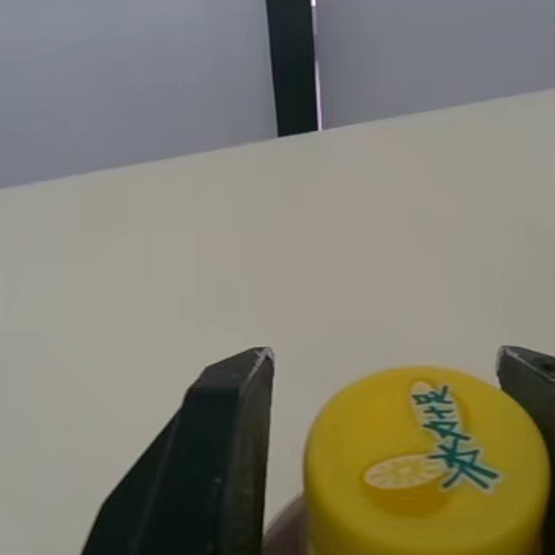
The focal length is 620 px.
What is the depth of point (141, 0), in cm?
56.6
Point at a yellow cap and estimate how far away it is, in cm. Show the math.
Position in the image: (429, 465)
Endpoints: (306, 501), (546, 501)
Apparent size = 546 - 306 = 240 px
Physical size ~ 2.7 cm
Depth = focal length * physical size / apparent size = 620 * 2.7 / 240 = 7.0 cm
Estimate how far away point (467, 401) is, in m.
0.083
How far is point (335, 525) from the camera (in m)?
0.069
